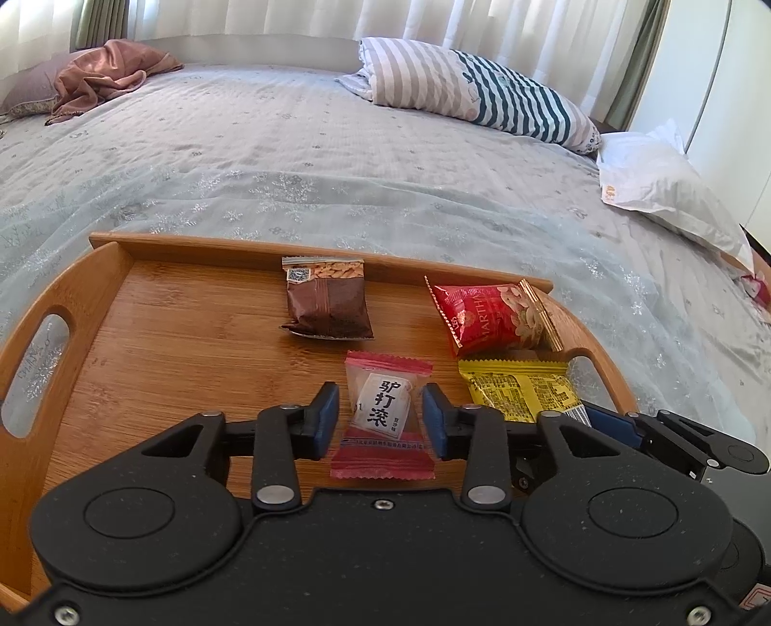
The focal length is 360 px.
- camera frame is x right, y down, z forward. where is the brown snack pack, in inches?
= (-1.3, -0.1, 8.3)
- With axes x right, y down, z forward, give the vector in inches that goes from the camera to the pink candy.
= (0.0, 1.9, 6.1)
